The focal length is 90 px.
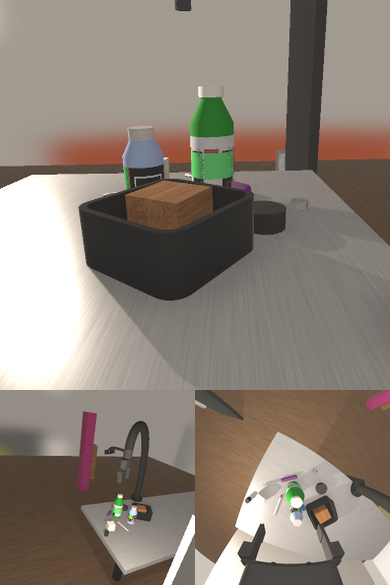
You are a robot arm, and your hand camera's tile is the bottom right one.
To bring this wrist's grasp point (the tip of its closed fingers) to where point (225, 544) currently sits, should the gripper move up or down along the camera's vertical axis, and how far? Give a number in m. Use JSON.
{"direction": "down", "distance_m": 1.296}

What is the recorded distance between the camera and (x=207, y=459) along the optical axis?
1.071m

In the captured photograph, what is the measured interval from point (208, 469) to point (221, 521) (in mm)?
988

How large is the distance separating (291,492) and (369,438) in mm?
1811

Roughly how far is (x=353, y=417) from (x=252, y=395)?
1640mm

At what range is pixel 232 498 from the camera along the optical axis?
4.145 ft

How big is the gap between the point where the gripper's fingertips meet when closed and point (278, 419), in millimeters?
1321

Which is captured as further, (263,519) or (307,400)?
(307,400)

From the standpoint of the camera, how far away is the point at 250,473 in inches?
46.71

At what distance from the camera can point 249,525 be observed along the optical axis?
0.416 m

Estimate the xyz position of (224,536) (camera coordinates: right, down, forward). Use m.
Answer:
(-1.502, 1.096, 1.483)

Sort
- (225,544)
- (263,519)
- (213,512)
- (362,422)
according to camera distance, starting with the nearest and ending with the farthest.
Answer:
(263,519), (362,422), (213,512), (225,544)

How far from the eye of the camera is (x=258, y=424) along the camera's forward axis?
39.99 inches

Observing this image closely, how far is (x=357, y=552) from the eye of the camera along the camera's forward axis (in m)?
0.558

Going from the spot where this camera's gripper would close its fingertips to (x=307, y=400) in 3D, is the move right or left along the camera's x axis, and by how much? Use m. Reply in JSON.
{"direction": "right", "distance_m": 0.229}

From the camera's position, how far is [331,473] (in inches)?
14.43

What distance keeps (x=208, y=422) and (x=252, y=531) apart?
192.9 centimetres

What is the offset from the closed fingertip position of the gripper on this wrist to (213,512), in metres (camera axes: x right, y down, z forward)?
(-1.511, 0.417, 1.177)

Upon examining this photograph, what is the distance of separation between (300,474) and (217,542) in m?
2.661

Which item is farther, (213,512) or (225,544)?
(225,544)

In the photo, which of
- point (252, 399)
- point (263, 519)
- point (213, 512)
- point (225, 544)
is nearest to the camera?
point (263, 519)

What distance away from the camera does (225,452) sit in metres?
1.078

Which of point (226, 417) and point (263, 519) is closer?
point (263, 519)

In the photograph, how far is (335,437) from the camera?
3.626 ft

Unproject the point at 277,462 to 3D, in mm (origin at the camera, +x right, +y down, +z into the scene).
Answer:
(-56, -95, 346)

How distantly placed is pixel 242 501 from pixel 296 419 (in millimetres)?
1404

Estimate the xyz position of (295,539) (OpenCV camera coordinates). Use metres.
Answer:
(0.018, 0.275, 0.448)
